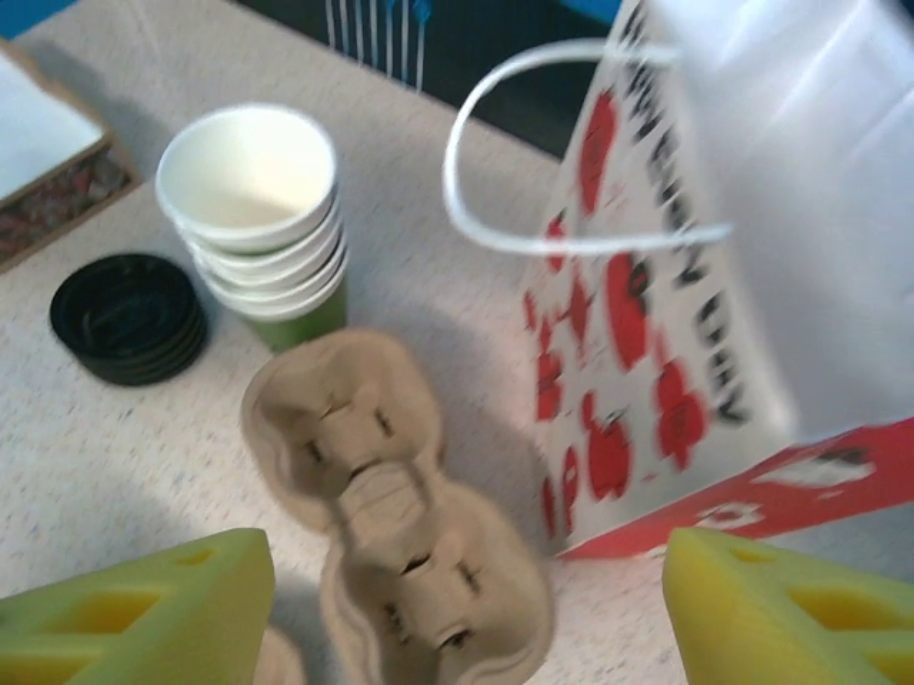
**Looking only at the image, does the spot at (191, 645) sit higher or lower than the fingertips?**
lower

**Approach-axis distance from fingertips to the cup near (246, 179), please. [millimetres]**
256

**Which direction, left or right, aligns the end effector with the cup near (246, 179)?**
left

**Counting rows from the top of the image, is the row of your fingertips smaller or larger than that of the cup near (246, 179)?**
larger

